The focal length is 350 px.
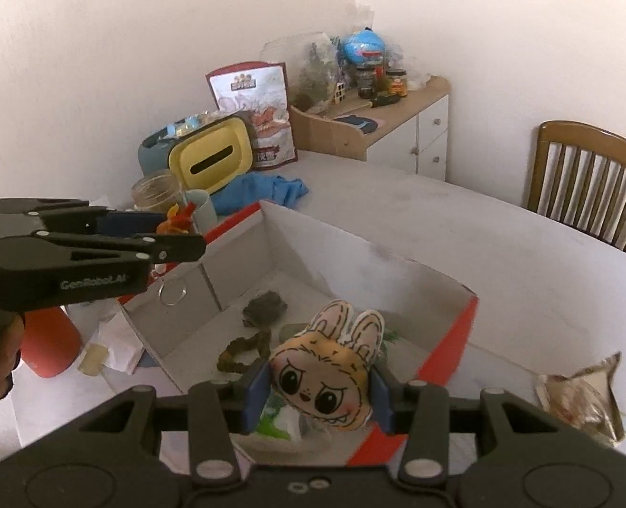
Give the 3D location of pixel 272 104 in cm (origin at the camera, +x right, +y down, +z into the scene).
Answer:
(-8.2, -29.9, 66.0)

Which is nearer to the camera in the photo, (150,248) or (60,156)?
(150,248)

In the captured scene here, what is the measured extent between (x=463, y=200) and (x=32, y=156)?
0.799 m

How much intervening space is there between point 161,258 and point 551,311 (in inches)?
16.86

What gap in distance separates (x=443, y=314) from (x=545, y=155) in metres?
0.901

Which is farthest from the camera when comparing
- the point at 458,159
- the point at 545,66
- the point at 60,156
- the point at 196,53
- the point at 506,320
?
the point at 458,159

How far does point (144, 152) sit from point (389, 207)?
1.545 feet

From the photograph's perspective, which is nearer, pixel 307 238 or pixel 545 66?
pixel 307 238

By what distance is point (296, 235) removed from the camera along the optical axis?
0.416 meters

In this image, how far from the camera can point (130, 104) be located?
0.632 m

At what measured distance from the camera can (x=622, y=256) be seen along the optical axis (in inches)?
16.03

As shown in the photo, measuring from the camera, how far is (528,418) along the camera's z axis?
68 millimetres

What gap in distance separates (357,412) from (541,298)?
377 mm

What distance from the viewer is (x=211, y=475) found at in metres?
0.051

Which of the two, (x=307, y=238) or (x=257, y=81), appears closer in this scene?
(x=307, y=238)

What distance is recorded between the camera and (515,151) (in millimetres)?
1044

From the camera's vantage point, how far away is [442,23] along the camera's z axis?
3.059 feet

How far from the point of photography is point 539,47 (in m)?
0.779

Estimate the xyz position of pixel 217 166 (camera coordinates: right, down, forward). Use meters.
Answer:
(-0.183, -0.169, 0.647)

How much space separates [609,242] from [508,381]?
0.990 meters

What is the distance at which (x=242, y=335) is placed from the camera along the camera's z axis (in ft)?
1.347

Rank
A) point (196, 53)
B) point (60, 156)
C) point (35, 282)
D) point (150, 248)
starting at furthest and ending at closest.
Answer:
point (196, 53) → point (60, 156) → point (150, 248) → point (35, 282)

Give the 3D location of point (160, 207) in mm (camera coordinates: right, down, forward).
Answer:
(-169, -54, 366)
